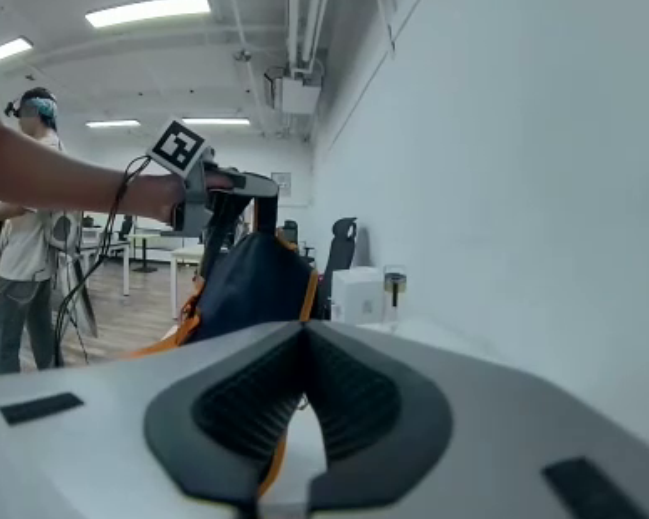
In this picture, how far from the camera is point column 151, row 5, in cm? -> About 104.6 cm
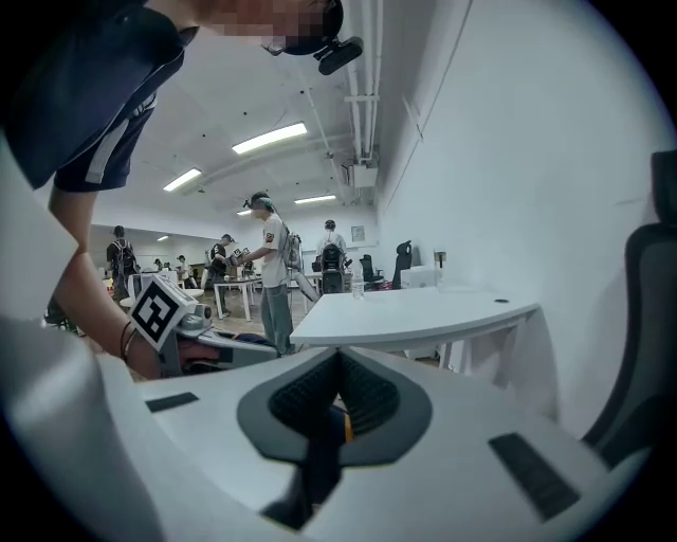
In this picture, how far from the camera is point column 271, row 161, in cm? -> About 300.2 cm
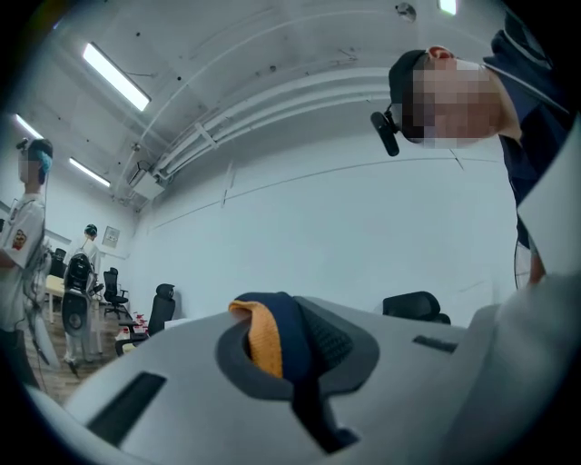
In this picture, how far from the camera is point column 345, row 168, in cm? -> About 105.3 cm
